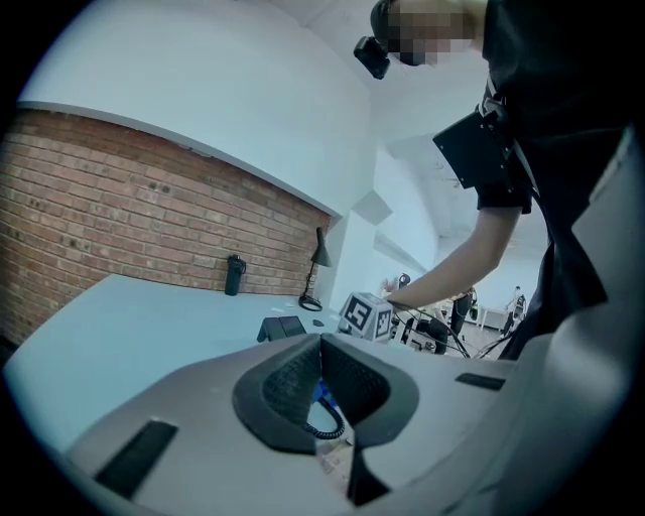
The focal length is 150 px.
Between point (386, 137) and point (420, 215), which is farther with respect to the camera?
point (420, 215)

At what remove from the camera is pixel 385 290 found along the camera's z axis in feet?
6.154

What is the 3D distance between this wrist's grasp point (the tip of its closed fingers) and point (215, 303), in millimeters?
680

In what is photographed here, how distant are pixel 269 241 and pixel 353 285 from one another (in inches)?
28.01

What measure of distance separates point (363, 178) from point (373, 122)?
2.668ft

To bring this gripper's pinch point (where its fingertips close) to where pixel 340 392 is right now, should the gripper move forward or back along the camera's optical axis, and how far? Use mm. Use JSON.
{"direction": "back", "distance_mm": 31}

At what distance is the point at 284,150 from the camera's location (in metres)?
0.726

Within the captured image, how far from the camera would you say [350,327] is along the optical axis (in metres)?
0.285

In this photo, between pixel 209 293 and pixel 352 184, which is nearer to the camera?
pixel 209 293

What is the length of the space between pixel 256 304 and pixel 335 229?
0.765m

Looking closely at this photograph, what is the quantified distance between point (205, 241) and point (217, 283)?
23.3cm

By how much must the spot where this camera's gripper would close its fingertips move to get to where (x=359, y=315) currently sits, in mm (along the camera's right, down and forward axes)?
(60, 57, 159)

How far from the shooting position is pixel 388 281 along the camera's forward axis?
200.7 centimetres

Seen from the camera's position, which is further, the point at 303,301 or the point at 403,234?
the point at 403,234

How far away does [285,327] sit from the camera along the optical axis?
1.355 ft

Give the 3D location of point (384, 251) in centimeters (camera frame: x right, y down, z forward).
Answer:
(78.4, -7.3, 185.7)

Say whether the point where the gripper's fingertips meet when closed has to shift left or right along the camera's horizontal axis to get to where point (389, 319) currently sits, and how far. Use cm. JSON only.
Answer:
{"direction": "right", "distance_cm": 12.4}

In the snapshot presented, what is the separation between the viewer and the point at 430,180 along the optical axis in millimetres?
2306

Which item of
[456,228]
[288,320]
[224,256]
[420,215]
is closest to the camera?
[288,320]

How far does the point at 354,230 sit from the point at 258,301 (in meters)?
0.821

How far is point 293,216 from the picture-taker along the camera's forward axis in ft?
3.246

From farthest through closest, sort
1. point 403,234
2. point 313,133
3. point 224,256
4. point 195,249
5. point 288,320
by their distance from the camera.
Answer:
point 403,234 → point 313,133 → point 224,256 → point 195,249 → point 288,320

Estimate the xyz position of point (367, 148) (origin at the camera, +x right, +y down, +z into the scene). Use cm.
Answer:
(37.8, -92.4, 110.7)

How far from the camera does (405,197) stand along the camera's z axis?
184.8 cm

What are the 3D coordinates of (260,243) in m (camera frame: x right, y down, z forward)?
(-0.370, -0.082, 0.863)

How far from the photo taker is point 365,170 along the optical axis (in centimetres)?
107.1

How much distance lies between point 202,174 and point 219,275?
1.732 feet
